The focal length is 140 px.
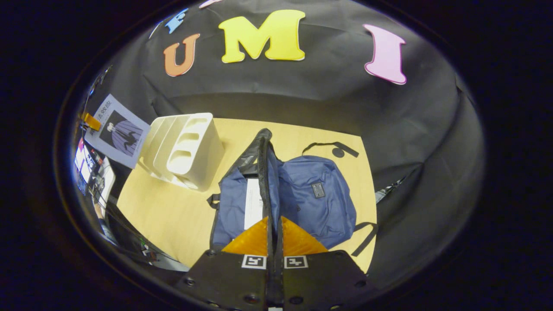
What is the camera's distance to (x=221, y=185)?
40.5cm

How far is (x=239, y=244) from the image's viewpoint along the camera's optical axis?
83 millimetres

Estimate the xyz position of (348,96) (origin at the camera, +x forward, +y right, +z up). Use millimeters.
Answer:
(422, 268, 268)

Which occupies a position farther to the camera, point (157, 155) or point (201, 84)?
point (201, 84)

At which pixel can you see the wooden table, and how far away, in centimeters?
(173, 211), 34.7 centimeters

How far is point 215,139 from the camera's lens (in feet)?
1.47

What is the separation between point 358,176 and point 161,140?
2.645 ft

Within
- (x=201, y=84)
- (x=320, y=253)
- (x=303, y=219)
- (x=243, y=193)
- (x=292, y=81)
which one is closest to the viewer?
(x=320, y=253)

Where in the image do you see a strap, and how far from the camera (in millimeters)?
[348,150], 531 millimeters

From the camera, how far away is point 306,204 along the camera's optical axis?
13.66 inches

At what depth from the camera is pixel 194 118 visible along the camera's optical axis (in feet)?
1.33

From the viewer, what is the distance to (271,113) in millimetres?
612

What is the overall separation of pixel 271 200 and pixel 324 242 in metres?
0.26

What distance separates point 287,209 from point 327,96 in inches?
18.35

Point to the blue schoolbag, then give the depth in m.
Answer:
[317,194], 0.359 m

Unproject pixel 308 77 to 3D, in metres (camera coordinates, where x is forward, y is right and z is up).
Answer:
(0.418, 0.115, 0.338)

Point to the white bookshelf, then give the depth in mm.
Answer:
[185,151], 348 mm

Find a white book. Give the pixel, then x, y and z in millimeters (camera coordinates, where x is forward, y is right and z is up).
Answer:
(252, 203), at (351, -64, -134)

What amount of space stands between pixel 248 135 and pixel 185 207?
42.7 centimetres

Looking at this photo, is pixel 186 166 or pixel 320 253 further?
pixel 186 166

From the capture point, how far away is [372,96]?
372 millimetres

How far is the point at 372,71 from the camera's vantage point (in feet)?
0.94
